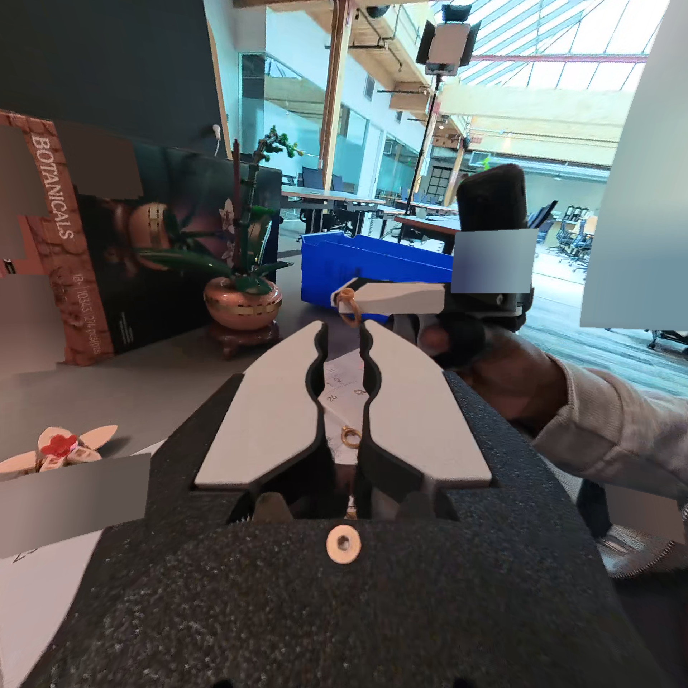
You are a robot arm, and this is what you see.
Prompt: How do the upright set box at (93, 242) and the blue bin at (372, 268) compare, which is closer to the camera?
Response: The upright set box

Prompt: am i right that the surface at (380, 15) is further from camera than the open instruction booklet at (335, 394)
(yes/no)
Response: Yes

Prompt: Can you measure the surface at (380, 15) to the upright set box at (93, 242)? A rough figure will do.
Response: 5481 mm

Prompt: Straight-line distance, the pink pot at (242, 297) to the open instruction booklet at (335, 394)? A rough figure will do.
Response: 135 mm

